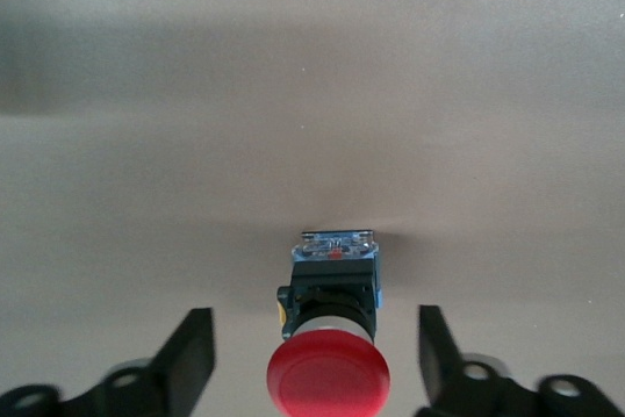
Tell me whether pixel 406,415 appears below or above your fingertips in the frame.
below
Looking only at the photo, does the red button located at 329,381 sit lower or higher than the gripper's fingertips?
lower
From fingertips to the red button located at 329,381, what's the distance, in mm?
27mm
